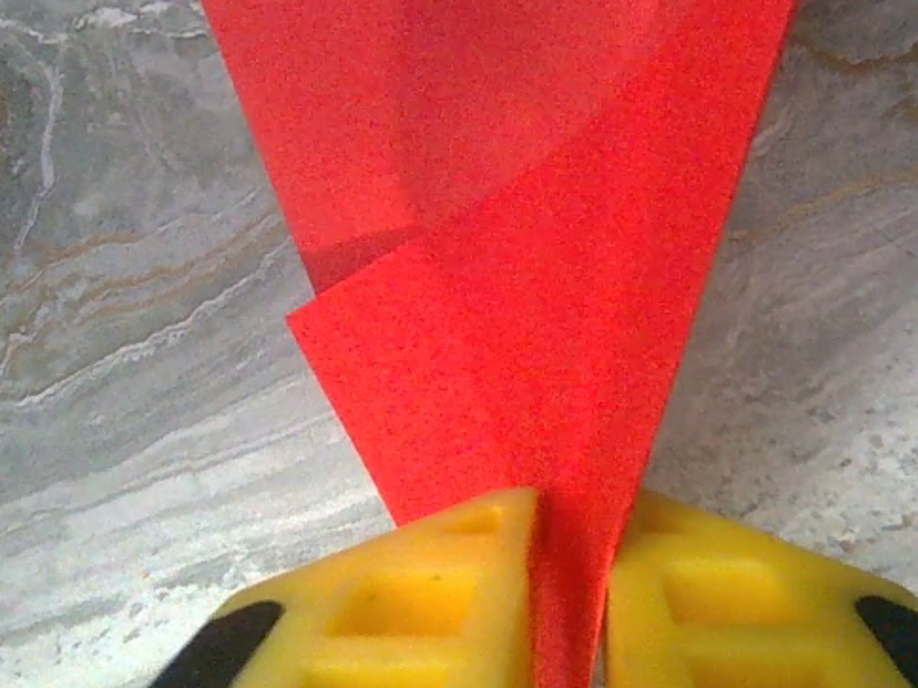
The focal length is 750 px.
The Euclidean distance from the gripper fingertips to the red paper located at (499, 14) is 7.2 centimeters.
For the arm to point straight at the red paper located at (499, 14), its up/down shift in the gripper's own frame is 5.5 centimeters up.
